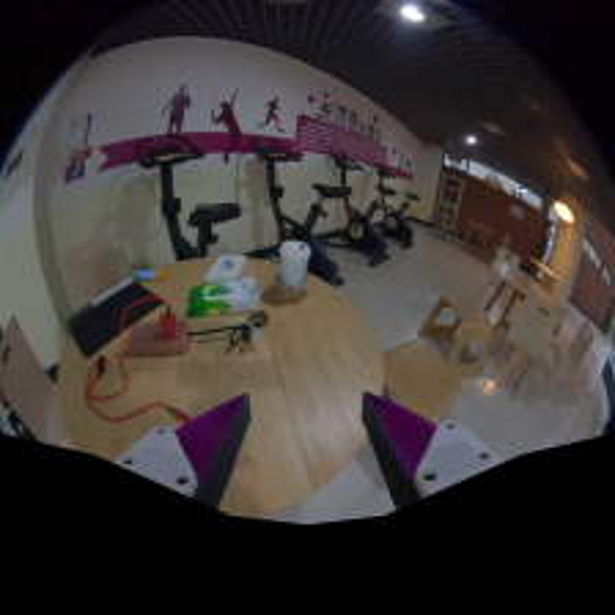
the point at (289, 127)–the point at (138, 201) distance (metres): 1.91
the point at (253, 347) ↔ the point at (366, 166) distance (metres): 4.47
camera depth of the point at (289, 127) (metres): 2.27
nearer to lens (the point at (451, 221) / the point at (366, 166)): point at (366, 166)
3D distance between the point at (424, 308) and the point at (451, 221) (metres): 6.00
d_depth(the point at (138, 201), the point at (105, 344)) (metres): 1.06
